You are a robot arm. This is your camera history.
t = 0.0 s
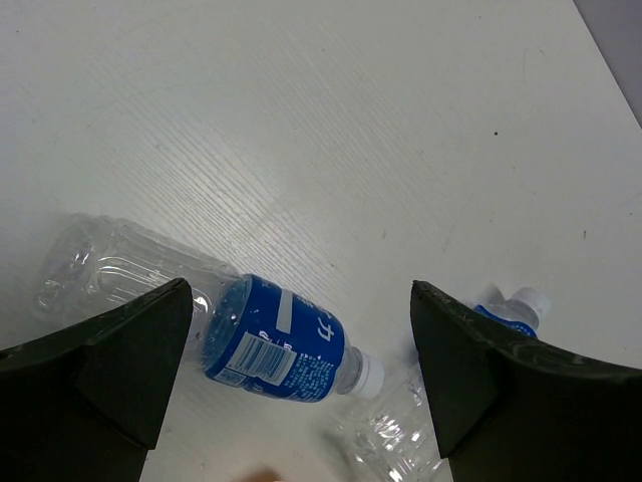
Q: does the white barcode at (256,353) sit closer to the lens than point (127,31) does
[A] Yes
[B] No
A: [A] Yes
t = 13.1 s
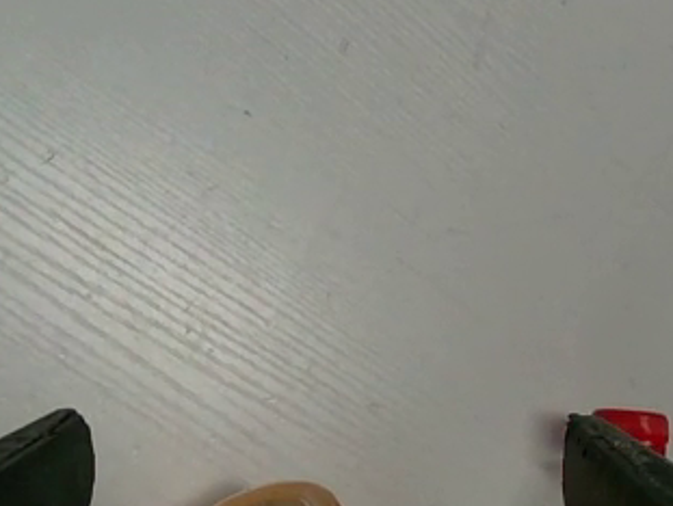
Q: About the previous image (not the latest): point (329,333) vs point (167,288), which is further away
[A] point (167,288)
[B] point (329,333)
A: [B] point (329,333)
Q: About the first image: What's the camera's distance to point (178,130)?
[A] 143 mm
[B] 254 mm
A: [B] 254 mm
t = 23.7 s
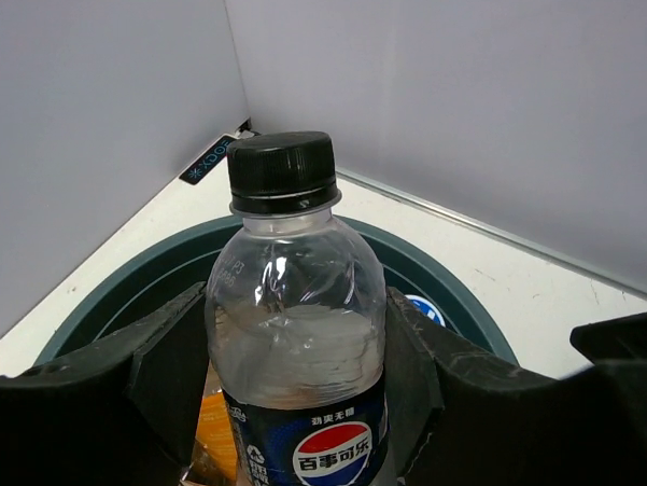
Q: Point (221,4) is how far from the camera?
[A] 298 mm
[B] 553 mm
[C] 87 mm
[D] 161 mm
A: [B] 553 mm
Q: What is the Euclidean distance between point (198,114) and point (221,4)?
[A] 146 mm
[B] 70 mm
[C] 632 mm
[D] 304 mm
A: [A] 146 mm
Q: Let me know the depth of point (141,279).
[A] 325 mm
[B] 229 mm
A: [B] 229 mm
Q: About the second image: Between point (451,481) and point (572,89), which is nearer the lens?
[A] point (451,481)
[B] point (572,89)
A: [A] point (451,481)
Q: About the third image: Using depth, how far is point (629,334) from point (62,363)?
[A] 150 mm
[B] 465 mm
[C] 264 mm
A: [C] 264 mm
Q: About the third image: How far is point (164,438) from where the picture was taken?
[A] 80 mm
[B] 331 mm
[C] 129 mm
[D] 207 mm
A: [A] 80 mm
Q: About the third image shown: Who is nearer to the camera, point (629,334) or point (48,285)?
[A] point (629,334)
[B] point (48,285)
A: [A] point (629,334)
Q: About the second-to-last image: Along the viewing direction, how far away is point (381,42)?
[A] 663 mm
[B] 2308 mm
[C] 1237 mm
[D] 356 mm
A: [D] 356 mm
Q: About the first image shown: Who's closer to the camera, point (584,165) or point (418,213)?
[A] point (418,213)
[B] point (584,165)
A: [A] point (418,213)
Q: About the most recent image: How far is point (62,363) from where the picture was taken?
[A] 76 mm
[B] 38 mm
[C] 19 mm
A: [A] 76 mm
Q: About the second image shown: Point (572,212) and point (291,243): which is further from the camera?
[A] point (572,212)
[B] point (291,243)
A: [A] point (572,212)
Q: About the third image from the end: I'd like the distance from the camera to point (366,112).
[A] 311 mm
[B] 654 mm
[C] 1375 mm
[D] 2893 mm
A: [A] 311 mm
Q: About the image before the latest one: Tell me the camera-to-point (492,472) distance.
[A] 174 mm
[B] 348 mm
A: [B] 348 mm
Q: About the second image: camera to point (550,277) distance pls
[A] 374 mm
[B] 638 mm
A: [A] 374 mm
